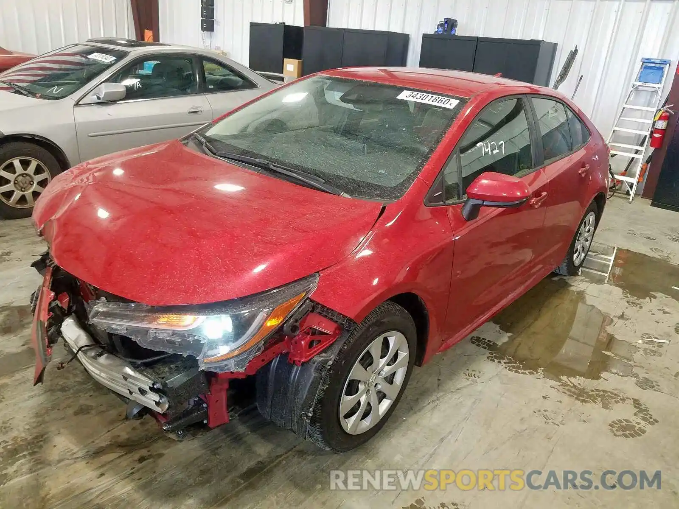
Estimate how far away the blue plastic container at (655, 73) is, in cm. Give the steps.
Edges: (635, 80), (670, 60)
Actual size ~ 45.8 cm
Size in pixels = sqrt((670 - 635)**2 + (80 - 60)**2) = 40 px
Focal length ~ 520 px
Distance = focal length * actual size / size in pixels = 520 * 45.8 / 40 = 595.4 cm
